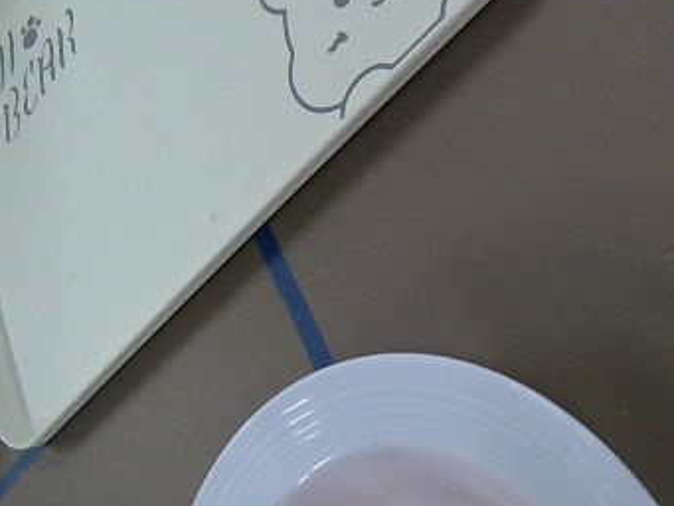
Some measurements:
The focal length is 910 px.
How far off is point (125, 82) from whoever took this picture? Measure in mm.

469

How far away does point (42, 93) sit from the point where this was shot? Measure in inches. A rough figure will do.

21

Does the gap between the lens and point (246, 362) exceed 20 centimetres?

Yes

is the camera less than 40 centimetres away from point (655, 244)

Yes

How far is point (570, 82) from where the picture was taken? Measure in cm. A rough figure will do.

30

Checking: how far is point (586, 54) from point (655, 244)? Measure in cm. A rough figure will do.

7

